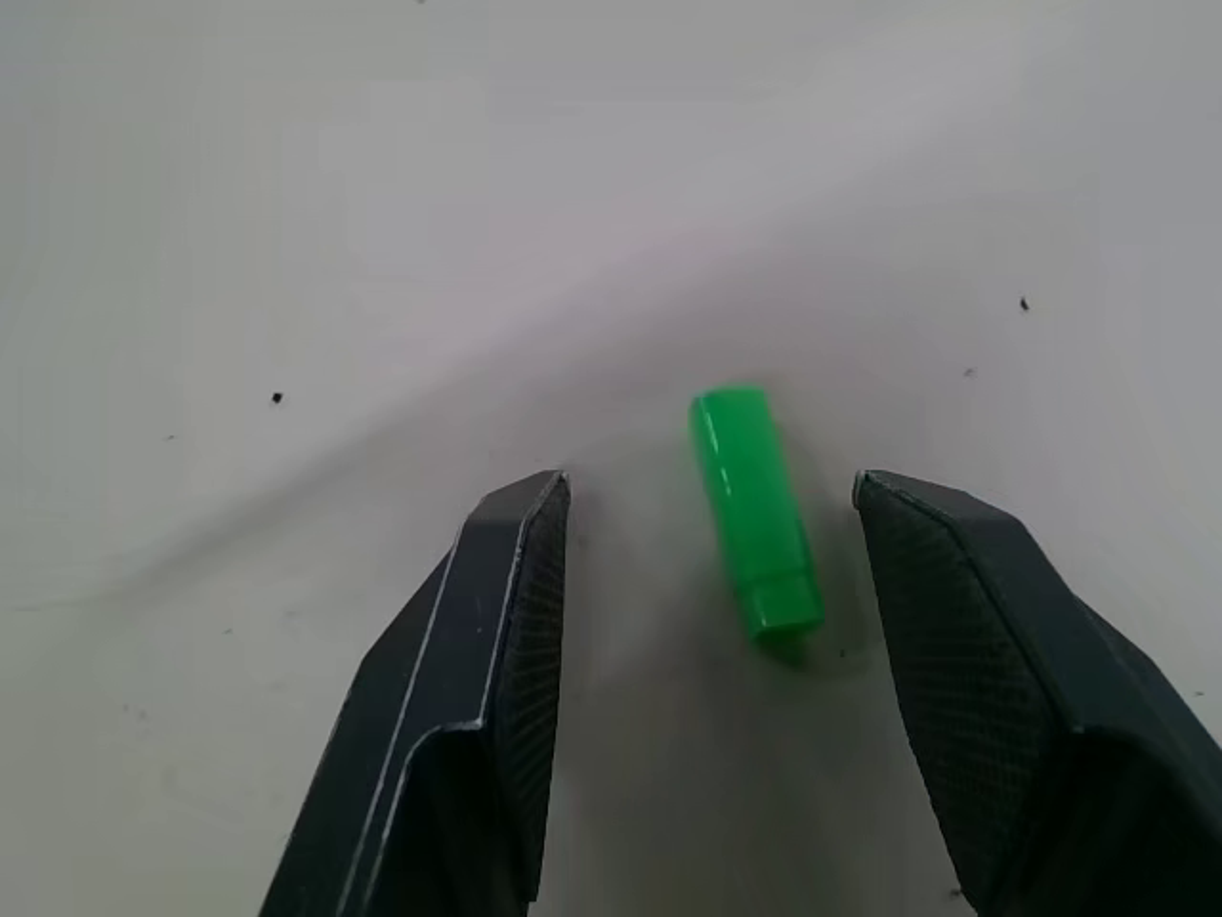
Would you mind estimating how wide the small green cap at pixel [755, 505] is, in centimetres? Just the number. 1
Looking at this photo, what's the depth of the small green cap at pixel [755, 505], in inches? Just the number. 4
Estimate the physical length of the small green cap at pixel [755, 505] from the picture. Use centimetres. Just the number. 3
